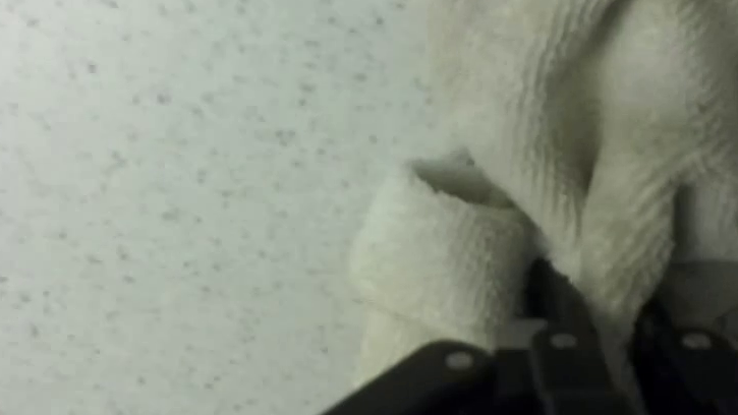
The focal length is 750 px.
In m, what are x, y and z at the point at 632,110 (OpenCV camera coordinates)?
(0.050, -0.019, 0.139)

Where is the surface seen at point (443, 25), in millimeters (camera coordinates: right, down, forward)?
(15, -36, 149)

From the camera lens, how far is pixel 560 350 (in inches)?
4.81

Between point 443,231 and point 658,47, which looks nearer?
point 658,47

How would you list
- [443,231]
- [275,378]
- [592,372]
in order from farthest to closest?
[275,378] > [443,231] > [592,372]

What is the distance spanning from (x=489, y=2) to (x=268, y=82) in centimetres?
5.5

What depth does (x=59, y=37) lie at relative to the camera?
181 millimetres

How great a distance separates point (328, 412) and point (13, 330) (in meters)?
0.140

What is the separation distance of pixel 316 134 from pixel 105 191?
0.057 meters

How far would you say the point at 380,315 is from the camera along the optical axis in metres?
0.167

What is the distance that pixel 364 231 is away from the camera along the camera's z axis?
0.560ft

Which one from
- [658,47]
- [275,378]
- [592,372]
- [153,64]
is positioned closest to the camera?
[592,372]

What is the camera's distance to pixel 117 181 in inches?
7.54

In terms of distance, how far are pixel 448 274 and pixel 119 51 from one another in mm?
92

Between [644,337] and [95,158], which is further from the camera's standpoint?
[95,158]

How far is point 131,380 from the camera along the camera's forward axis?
21.3 cm

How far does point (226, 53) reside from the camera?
0.173 m

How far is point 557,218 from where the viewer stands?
0.484ft

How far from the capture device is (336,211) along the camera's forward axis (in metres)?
0.181

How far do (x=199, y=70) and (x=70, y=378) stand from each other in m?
0.099

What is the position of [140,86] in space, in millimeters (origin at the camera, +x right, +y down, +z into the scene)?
(-53, -28, 181)

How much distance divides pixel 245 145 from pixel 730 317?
11.6 cm

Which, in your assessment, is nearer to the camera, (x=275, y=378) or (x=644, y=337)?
(x=644, y=337)
